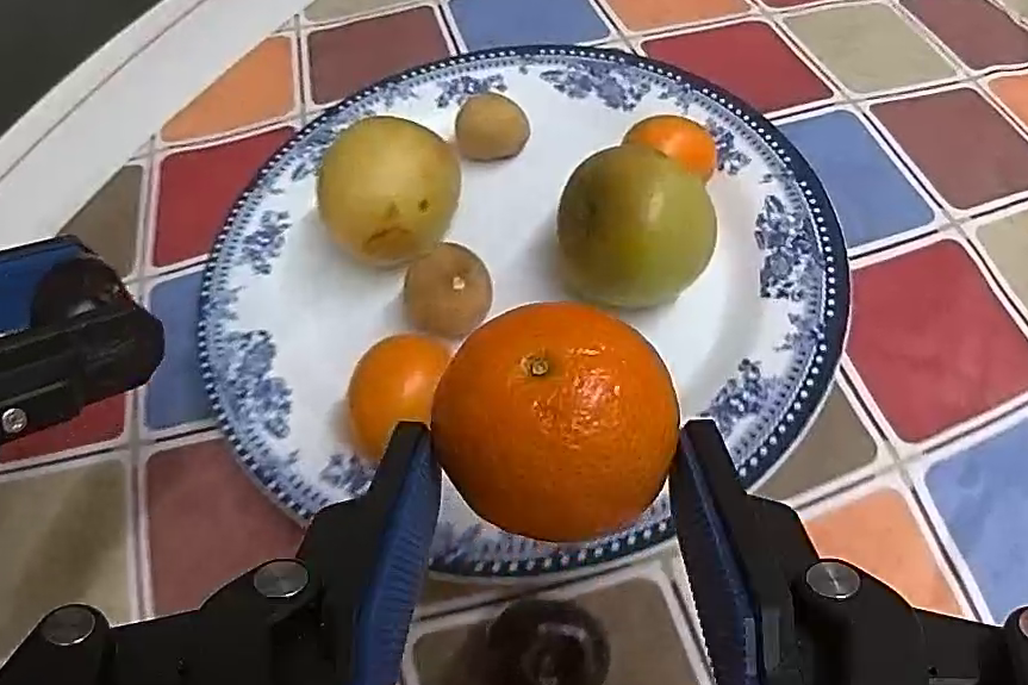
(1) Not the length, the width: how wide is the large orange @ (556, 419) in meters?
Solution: 0.038 meters
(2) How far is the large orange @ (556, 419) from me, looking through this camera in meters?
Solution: 0.102 meters
